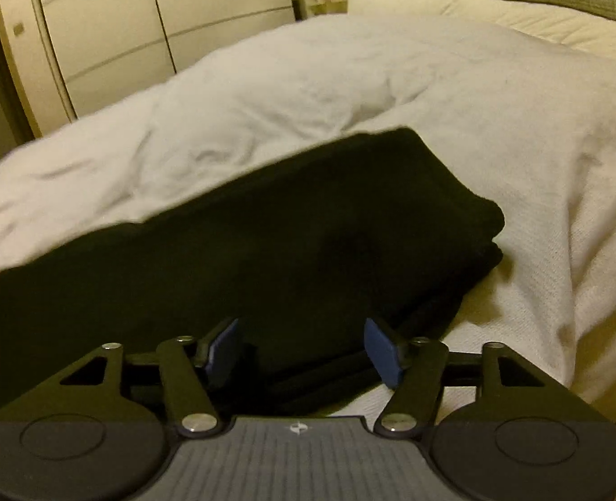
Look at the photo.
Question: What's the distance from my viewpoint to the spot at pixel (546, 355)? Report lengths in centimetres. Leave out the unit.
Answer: 14.2

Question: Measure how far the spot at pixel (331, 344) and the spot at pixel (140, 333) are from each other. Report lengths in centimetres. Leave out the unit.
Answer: 9.7

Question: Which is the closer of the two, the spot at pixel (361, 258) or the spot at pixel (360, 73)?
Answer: spot at pixel (361, 258)

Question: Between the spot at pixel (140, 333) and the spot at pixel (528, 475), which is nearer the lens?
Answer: spot at pixel (528, 475)

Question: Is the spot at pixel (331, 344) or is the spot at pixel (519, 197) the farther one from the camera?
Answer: spot at pixel (519, 197)

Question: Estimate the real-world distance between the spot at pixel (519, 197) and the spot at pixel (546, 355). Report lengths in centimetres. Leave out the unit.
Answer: 10.6

